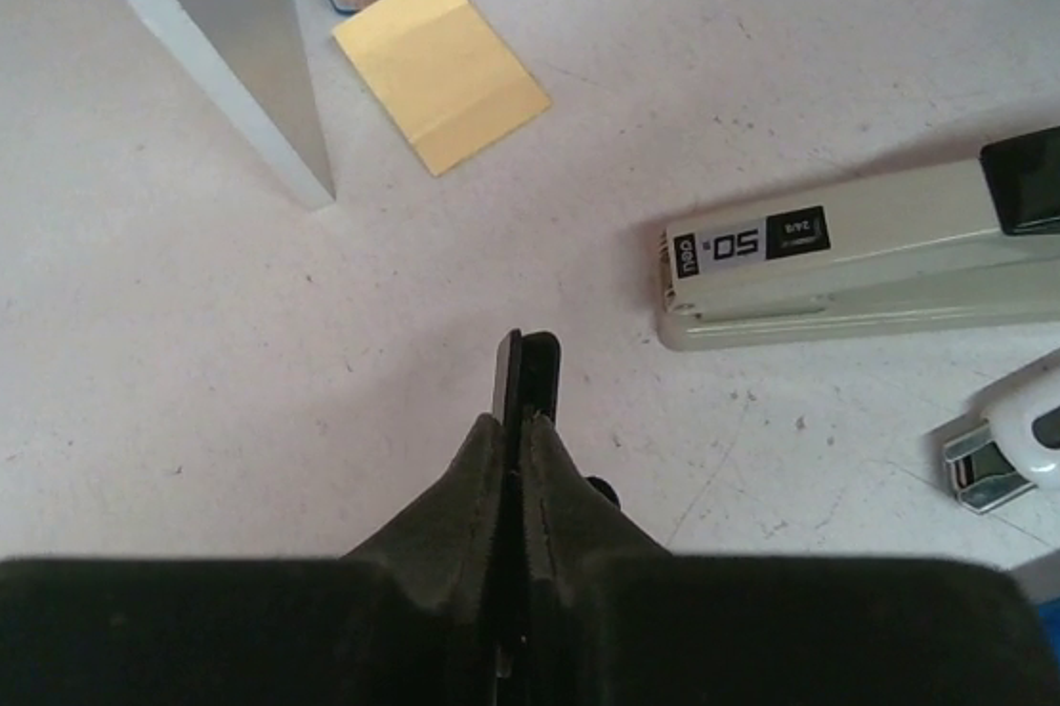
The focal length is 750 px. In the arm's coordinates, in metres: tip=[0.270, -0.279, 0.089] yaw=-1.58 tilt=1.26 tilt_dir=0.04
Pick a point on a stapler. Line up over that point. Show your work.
Stapler: at (1013, 235)
Where the gripper would land: (555, 499)
Offset right in the image ≈ 0.117 m
Offset up in the image ≈ 0.051 m
Image right, in the arm's axes = (cos(yaw), sin(yaw)) = (cos(-1.58), sin(-1.58)) = (-0.009, -1.000)
Image up, in the arm's axes = (-sin(yaw), cos(yaw)) = (1.000, -0.009)
Move = offset right * image right + offset up * image up = 0.117 * (-0.009, -1.000) + 0.051 * (1.000, -0.009) = (0.050, -0.117) m
New position = tip + move = (0.270, -0.279) + (0.050, -0.117) = (0.320, -0.396) m
Distance to move = sqrt(0.050^2 + (-0.117)^2) = 0.127 m
Already lined up (within 0.02 m)? 0.127 >= 0.02, so no
